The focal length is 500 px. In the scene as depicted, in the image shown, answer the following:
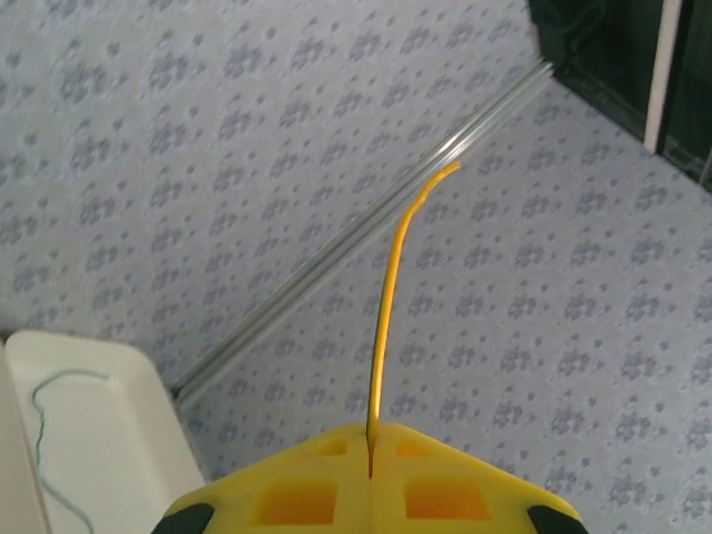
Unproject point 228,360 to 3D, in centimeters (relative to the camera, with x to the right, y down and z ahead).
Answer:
(-25.6, 18.8, 101.5)

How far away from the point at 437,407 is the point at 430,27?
58.6 cm

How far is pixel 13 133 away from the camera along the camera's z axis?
50.7 centimetres

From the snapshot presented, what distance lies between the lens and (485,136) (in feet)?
2.999

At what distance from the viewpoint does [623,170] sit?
79.7 cm

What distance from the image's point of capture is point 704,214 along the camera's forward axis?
2.395 ft

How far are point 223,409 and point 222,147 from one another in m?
0.565

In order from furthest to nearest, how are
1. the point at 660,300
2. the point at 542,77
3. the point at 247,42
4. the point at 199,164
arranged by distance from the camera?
the point at 542,77 → the point at 660,300 → the point at 199,164 → the point at 247,42

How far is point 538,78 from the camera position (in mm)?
883

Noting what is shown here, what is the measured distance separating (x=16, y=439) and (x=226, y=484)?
65.7 cm

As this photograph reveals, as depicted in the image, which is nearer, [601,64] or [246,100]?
[246,100]

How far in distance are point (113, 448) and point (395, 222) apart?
0.603 metres

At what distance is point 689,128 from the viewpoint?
341.2 cm

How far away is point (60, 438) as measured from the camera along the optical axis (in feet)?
2.328

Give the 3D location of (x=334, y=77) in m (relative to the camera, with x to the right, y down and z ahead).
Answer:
(-0.029, -0.258, 0.681)

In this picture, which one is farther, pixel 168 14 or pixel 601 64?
pixel 601 64

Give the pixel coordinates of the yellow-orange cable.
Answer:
(388, 304)

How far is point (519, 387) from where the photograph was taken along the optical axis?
0.784 metres
